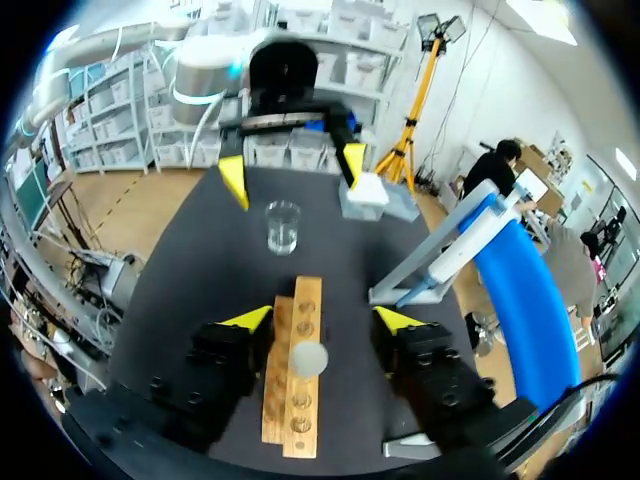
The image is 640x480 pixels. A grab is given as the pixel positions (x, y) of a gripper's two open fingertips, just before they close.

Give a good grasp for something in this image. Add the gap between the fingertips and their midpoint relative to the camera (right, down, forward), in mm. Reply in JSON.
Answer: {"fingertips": [[260, 224], [303, 225]], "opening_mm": 85, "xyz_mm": [-82, -17, 405]}

